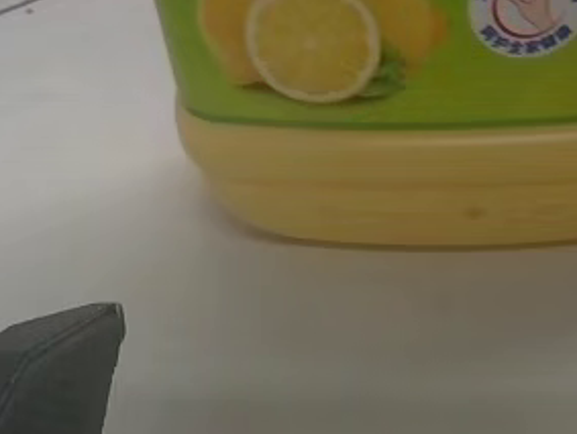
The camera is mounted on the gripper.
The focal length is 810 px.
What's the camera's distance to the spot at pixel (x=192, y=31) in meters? About 0.155 meters.
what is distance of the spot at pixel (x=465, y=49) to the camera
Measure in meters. About 0.148 meters.
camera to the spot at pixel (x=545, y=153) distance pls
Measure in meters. About 0.157 meters.
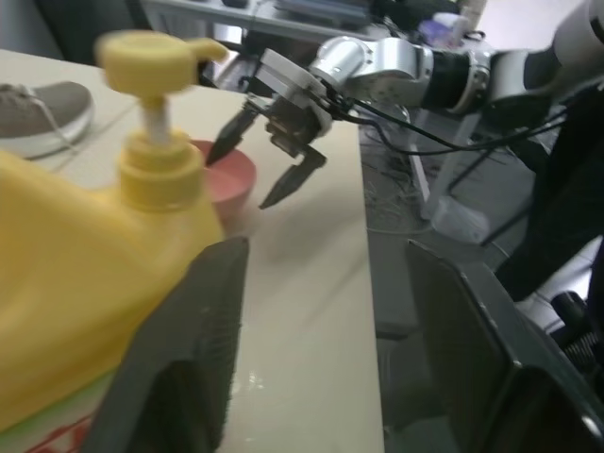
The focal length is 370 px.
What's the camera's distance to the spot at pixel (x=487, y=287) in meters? About 0.072 meters.
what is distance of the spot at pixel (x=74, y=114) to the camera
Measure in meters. About 0.492 meters.
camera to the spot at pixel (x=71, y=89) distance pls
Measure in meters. About 0.509 meters.
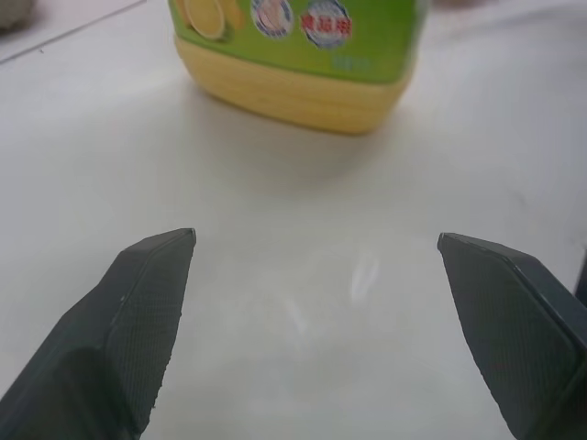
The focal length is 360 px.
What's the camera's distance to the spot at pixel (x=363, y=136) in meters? About 0.201 meters.
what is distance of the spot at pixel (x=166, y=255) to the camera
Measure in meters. About 0.079 meters.
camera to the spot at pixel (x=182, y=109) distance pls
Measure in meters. About 0.220 meters.
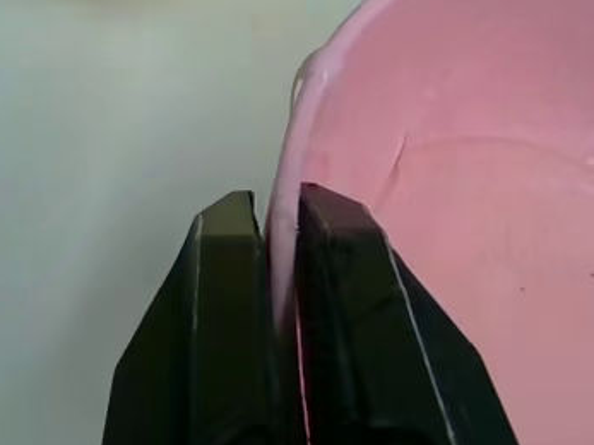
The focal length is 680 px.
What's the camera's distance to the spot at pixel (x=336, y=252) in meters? About 0.075 meters.
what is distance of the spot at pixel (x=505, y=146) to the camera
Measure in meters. About 0.151 meters.
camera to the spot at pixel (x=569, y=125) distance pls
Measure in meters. About 0.152 meters.
